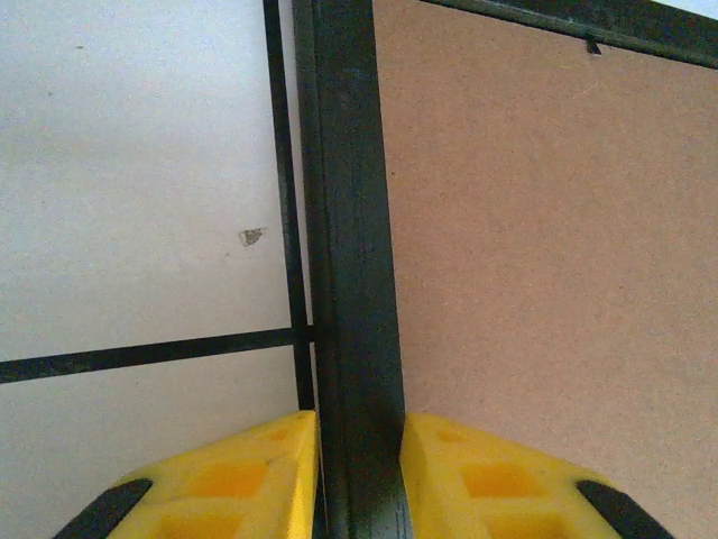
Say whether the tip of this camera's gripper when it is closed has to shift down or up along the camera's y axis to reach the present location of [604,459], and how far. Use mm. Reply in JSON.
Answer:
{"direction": "down", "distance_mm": 22}

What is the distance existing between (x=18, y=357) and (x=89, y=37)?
6.6 cm

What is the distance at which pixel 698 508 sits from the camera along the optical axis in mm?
149

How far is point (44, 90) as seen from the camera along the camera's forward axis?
87mm

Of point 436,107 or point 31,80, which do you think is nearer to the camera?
point 31,80

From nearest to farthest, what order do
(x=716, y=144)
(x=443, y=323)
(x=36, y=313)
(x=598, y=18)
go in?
(x=36, y=313), (x=443, y=323), (x=598, y=18), (x=716, y=144)

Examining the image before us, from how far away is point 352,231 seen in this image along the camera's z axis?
0.314 ft

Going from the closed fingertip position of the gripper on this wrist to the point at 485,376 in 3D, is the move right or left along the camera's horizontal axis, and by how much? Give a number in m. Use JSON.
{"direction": "right", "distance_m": 0.033}

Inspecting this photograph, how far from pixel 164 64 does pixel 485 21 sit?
90 millimetres

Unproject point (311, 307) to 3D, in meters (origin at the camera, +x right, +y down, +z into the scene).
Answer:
(-0.011, 0.008, 0.103)

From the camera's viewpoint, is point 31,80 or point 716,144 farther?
point 716,144

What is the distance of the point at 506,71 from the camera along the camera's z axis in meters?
0.13

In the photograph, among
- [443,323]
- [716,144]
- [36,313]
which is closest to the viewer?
[36,313]

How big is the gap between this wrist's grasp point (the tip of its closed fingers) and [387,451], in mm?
8

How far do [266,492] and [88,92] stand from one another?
8.5 cm

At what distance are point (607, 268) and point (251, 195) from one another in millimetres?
114

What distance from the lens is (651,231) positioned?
0.503ft

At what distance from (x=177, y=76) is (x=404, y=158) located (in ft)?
0.18

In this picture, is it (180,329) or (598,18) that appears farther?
(598,18)

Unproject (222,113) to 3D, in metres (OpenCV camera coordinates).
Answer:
(-0.031, -0.036, 0.100)

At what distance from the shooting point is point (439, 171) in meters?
0.12

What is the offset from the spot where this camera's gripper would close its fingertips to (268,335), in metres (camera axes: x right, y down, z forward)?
(-0.021, -0.020, 0.006)

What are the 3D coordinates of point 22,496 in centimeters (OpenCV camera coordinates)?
(-6.1, 4.1, 8.0)

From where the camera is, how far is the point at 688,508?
0.483ft

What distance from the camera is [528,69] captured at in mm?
136

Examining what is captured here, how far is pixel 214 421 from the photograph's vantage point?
9.4 cm
